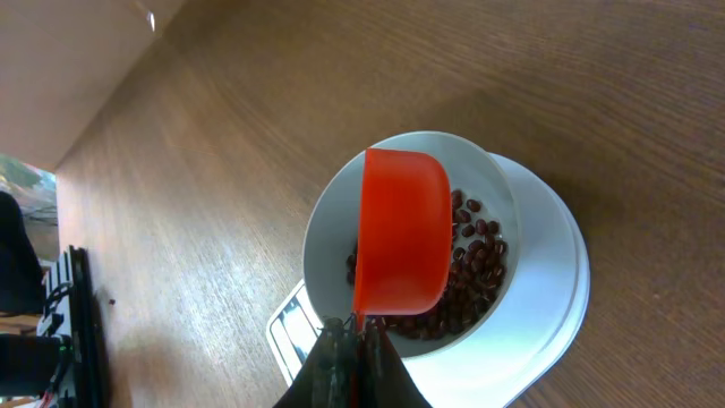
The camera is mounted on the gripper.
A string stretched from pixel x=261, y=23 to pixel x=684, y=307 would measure 58.1 cm.
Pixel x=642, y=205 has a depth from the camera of 20.9 cm.
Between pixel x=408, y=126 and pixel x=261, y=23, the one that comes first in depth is pixel x=408, y=126.
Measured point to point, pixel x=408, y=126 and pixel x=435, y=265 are 24.0 cm apart.
